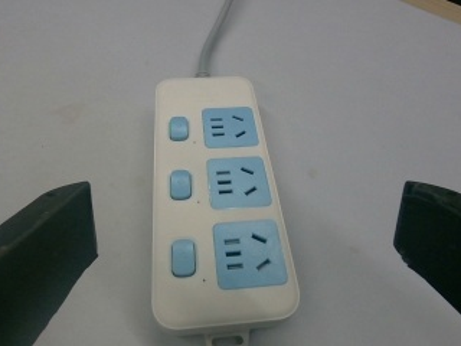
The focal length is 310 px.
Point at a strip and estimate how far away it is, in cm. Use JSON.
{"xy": [222, 209], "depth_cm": 17.1}
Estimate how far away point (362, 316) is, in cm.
17.0
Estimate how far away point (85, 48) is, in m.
0.289
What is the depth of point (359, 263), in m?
0.187
